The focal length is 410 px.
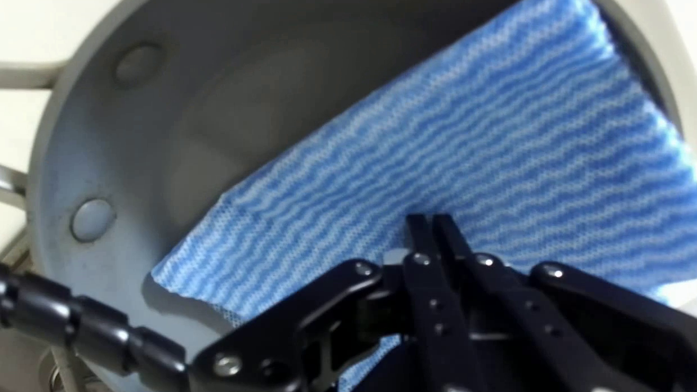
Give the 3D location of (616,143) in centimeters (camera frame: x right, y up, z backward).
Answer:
(9.2, 1.8, -14.1)

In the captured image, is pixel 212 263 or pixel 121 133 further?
pixel 212 263

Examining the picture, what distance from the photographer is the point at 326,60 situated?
0.151 m

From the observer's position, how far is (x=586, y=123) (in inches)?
5.58

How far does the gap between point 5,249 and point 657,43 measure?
0.327 m

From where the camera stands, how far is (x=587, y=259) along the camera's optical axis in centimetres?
15.7

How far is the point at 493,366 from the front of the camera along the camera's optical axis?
3.38 inches

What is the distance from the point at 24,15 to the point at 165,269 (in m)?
0.115

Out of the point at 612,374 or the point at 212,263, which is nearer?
the point at 612,374

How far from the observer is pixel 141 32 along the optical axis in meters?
0.109

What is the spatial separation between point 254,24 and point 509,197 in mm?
110

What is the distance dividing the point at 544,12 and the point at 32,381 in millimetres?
347

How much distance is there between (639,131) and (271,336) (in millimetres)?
133

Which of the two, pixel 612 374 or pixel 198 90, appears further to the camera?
pixel 198 90

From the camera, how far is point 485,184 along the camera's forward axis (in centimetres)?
15.7

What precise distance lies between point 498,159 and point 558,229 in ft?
0.117

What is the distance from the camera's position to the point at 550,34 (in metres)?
0.129

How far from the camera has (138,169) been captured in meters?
0.143

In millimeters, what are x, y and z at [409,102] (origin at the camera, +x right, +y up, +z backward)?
(21, 32, -142)

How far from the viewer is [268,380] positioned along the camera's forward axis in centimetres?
8.6

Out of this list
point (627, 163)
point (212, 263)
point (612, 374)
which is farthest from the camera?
point (212, 263)

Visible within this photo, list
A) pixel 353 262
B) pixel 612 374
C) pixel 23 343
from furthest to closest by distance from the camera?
pixel 23 343, pixel 353 262, pixel 612 374

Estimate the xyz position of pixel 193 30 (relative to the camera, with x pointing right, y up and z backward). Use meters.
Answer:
(-0.045, 0.048, -0.120)
